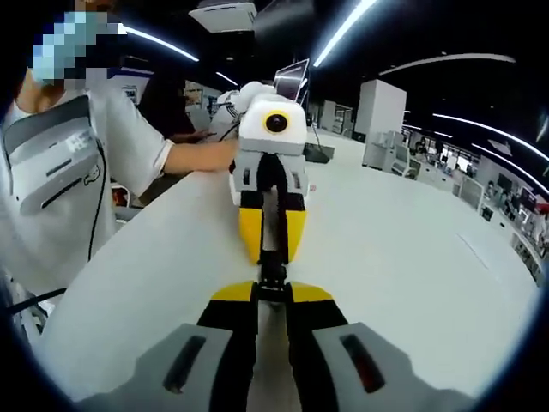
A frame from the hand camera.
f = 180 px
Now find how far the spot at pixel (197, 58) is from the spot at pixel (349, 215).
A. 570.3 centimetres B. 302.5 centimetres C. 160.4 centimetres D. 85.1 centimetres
A
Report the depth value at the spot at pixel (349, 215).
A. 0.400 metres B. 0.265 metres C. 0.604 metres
B
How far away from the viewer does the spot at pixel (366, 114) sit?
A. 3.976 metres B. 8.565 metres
A
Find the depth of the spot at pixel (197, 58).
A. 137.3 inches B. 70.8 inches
A
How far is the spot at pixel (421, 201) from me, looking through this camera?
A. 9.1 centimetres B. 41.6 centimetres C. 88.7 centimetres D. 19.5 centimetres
B
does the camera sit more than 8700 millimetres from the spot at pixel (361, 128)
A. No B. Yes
A
